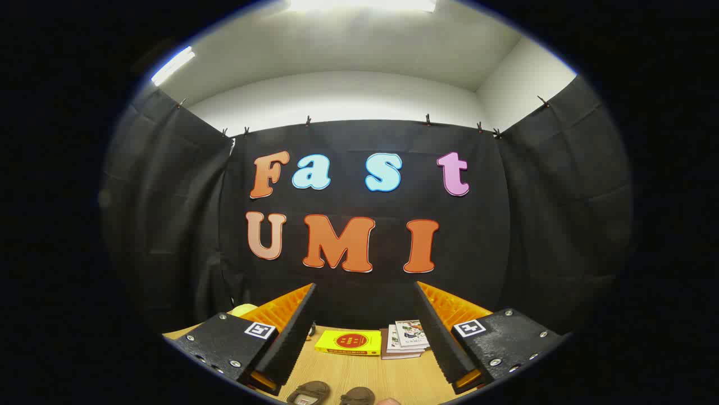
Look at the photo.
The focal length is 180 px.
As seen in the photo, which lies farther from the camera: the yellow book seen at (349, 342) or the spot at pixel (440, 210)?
the spot at pixel (440, 210)
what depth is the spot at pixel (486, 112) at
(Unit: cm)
approx. 123.4 centimetres
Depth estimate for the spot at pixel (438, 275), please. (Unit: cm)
approx. 82.0 centimetres
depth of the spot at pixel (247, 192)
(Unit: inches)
approx. 39.9 inches
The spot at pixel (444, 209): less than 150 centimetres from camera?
yes
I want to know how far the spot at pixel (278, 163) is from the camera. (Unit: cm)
approx. 102.1 centimetres
